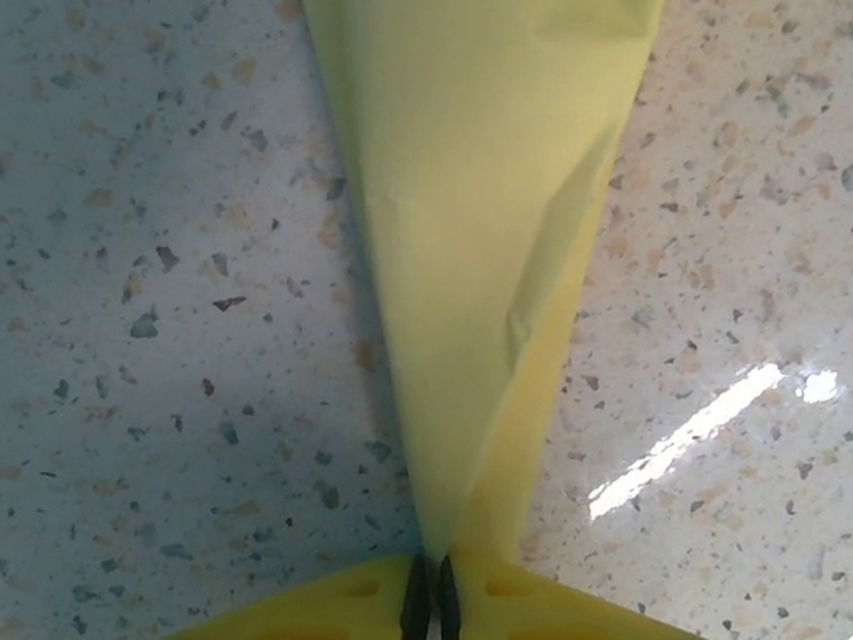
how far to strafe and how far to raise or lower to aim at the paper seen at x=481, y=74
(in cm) 0.6 cm to the right and 6.7 cm up should do it.
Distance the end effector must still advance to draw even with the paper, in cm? Close to 2.3 cm.
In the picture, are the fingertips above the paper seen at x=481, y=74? No.
